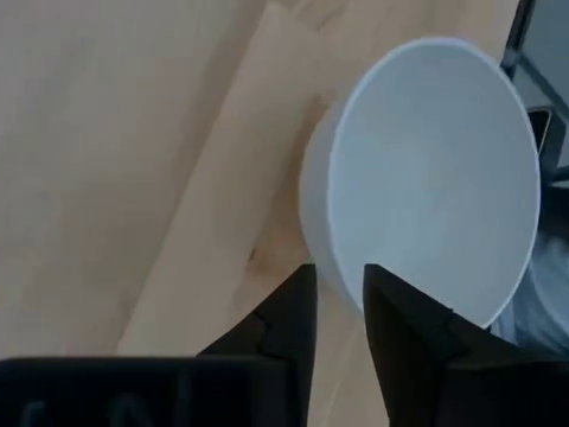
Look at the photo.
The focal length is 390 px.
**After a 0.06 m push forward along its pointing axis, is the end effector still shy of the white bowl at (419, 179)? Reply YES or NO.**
YES

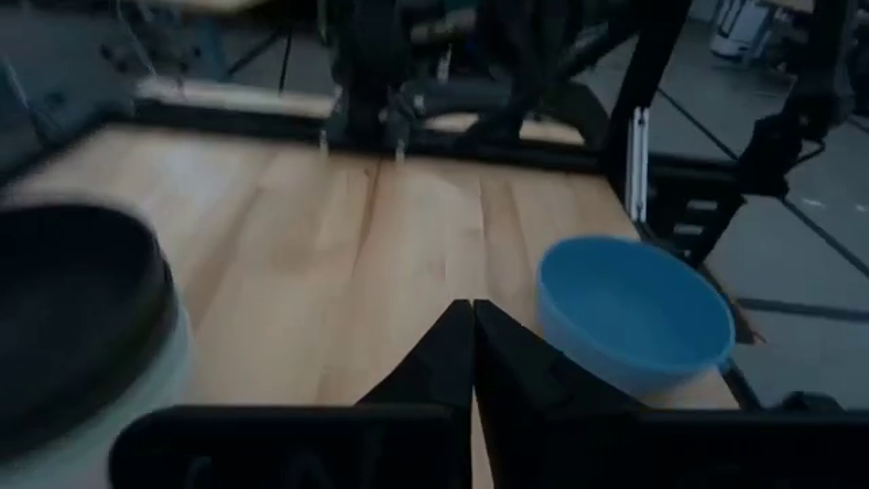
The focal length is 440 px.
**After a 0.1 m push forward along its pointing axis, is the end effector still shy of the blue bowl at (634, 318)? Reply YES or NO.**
YES

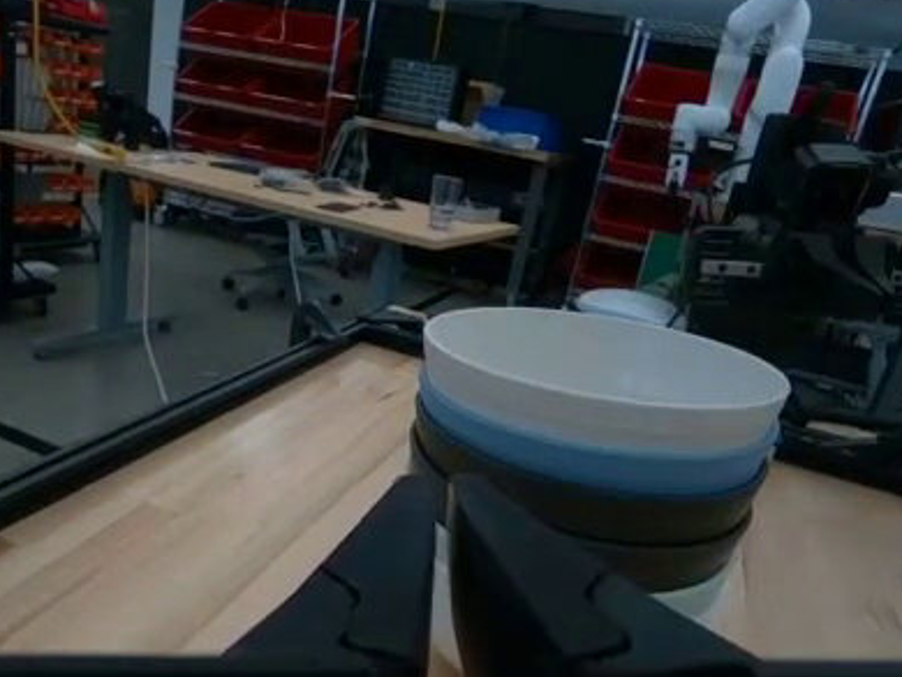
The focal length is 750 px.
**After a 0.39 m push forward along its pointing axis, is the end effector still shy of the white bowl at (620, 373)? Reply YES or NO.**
NO

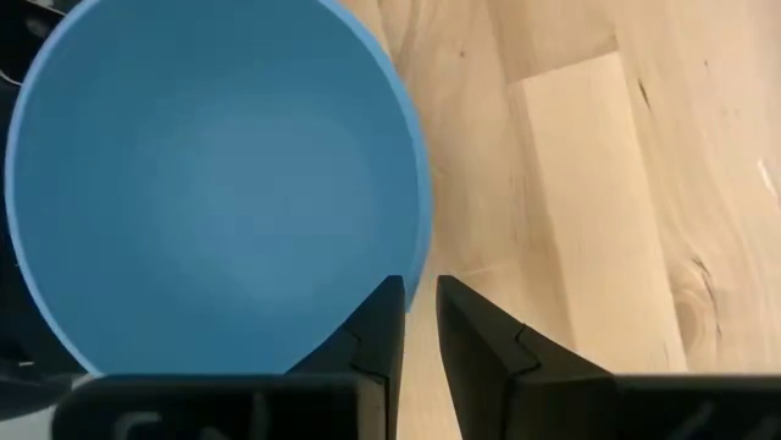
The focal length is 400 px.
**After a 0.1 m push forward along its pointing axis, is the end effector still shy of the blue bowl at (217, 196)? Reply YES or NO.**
NO

